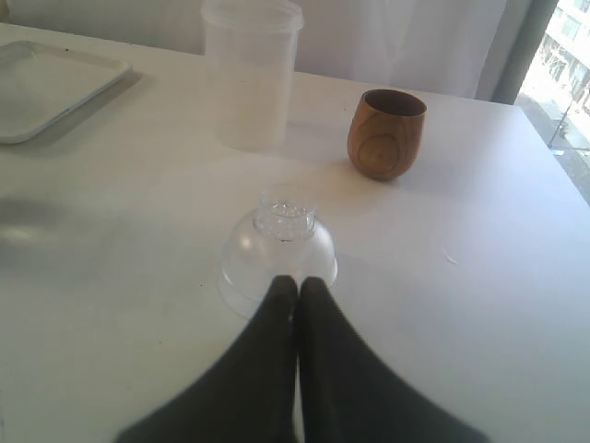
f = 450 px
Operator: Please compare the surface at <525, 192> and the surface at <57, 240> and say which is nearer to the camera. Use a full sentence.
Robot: When the surface at <525, 192> and the surface at <57, 240> are compared by distance to the camera, the closer is the surface at <57, 240>.
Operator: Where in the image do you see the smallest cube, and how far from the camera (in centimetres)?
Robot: I can't find the smallest cube in this picture.
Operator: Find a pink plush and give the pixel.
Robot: I can't tell, because I don't see any pink plush.
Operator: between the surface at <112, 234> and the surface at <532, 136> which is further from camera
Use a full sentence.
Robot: Between the surface at <532, 136> and the surface at <112, 234>, the one that lies farther from the camera is the surface at <532, 136>.
